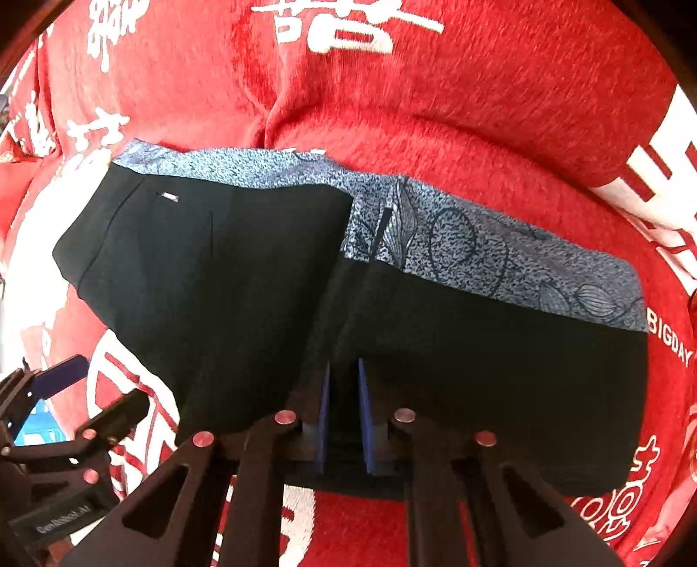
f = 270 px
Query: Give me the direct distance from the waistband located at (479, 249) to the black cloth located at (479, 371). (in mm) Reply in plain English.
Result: 71 millimeters
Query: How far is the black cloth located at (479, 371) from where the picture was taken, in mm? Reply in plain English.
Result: Depth: 131 millimeters.
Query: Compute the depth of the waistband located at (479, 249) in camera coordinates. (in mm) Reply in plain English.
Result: Roughly 147 millimeters.
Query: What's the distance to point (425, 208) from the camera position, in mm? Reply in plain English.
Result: Roughly 154 millimeters.
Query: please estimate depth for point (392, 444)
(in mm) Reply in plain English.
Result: Maybe 67 millimeters.
